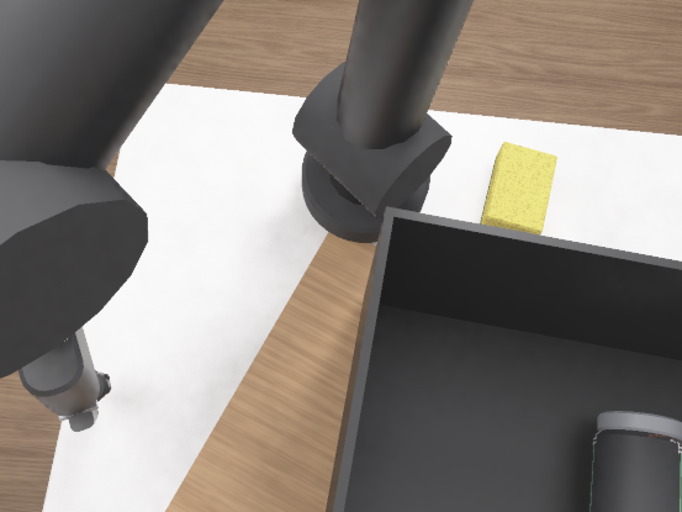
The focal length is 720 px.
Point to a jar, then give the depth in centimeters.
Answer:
[638,478], 56.6 centimeters

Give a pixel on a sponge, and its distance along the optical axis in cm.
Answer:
(519, 189), 69.1 cm

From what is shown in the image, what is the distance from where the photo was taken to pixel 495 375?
0.661 meters

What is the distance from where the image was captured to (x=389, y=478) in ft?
2.065

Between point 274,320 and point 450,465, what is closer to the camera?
point 450,465

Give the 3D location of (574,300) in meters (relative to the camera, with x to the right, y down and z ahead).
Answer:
(0.184, 0.035, 0.566)

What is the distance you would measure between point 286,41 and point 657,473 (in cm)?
136.1

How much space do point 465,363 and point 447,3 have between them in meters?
0.346

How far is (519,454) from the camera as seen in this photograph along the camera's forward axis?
639 mm

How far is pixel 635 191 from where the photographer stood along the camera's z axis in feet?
2.401

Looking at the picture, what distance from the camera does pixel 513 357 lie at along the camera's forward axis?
26.28 inches

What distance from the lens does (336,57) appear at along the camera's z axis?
5.506ft

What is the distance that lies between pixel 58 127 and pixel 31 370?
191mm

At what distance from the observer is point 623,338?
63.9 centimetres

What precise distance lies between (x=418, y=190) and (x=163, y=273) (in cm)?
25.3

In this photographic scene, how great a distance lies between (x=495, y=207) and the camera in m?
0.684

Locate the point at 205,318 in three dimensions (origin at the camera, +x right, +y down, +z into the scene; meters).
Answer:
(-0.125, 0.058, 0.673)
